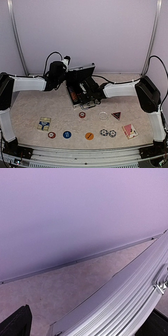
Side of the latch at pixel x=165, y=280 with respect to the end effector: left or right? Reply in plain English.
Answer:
Relative to the end effector, the latch at pixel x=165, y=280 falls on the right.
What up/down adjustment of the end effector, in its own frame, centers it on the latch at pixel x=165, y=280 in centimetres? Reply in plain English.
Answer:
In the wrist camera image, the vertical offset of the latch at pixel x=165, y=280 from the gripper's pointing line is 3 centimetres up.
